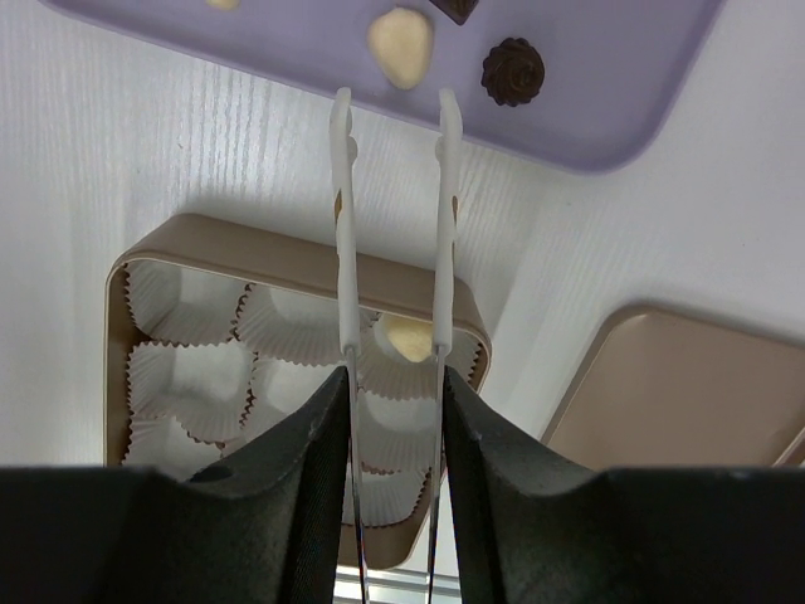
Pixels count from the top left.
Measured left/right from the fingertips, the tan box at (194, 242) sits 9.5 cm left.
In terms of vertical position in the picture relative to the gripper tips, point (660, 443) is further down.
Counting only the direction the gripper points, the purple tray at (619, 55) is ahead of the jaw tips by 16.0 cm.
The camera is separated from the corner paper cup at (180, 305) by 28.1 cm.
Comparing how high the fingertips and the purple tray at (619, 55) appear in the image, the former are lower.
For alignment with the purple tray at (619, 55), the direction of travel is right.
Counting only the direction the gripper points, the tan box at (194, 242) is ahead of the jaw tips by 9.2 cm.
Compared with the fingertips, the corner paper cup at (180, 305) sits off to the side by 12.3 cm left.
